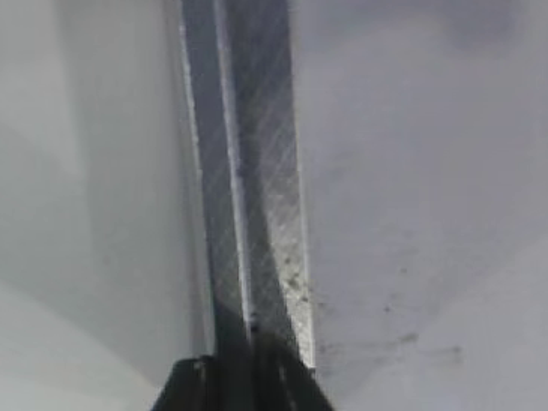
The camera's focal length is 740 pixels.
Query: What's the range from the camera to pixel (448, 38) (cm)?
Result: 11.3
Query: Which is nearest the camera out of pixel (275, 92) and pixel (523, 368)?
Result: pixel (275, 92)
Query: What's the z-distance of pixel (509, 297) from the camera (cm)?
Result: 12.8
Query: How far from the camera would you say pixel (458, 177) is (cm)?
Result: 12.0
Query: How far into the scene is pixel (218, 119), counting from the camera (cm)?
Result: 10.7
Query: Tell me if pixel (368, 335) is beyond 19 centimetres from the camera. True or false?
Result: false
